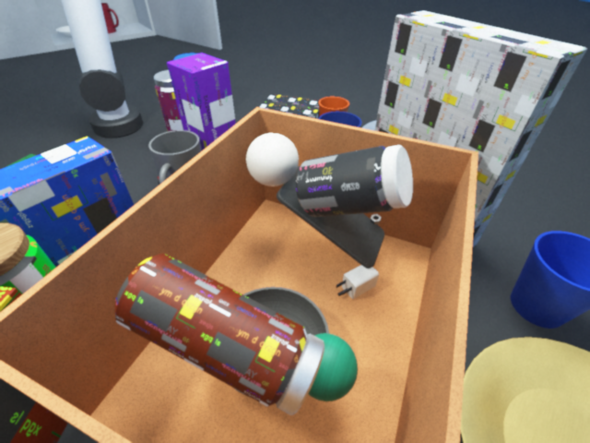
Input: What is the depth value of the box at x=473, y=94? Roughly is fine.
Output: 15 inches
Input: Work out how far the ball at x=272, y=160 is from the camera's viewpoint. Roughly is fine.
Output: 15 inches
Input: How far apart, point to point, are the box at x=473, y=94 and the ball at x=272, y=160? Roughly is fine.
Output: 10 inches
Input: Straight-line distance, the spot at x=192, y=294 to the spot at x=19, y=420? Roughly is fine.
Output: 8 inches
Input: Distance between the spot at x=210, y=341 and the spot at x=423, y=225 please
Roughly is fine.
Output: 14 inches
